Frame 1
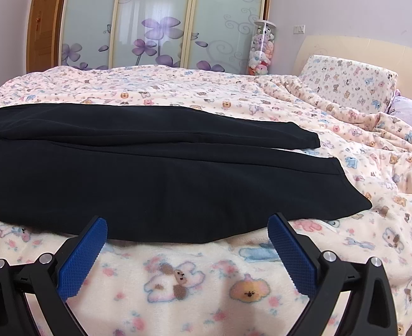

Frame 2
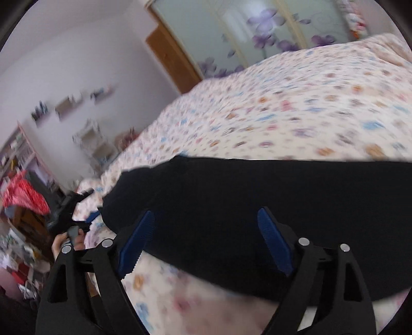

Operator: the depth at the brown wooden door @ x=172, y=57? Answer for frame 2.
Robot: 260.0 cm.
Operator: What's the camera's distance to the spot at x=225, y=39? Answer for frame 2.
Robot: 161.6 cm.
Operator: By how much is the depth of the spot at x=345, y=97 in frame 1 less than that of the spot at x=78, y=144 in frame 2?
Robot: 94.9 cm.
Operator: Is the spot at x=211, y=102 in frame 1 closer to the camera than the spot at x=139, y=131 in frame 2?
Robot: Yes.
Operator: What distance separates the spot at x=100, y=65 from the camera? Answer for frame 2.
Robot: 193.2 cm.
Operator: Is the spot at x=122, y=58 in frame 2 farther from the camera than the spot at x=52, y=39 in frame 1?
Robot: Yes.
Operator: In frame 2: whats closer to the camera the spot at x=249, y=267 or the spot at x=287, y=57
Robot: The spot at x=249, y=267.
